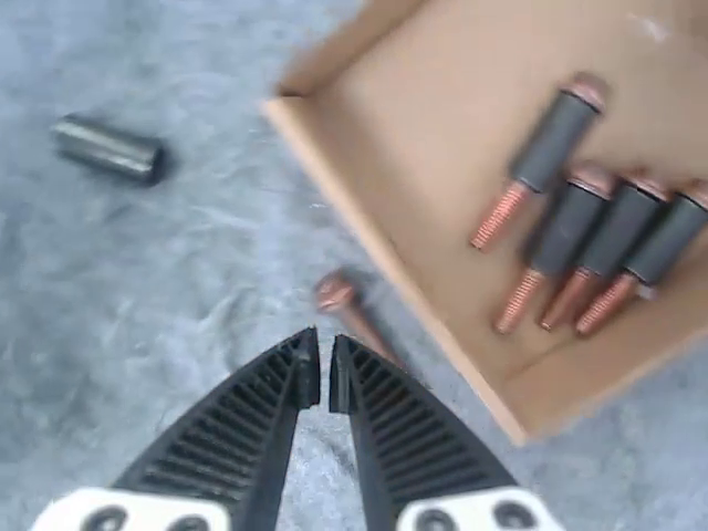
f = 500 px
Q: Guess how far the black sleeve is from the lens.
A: It's roughly 200 millimeters from the lens.
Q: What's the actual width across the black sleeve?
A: 17 millimeters
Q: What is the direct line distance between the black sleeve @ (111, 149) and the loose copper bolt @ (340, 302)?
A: Around 110 millimeters, point to point.
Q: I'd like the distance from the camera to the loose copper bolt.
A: Roughly 213 millimeters from the viewpoint.
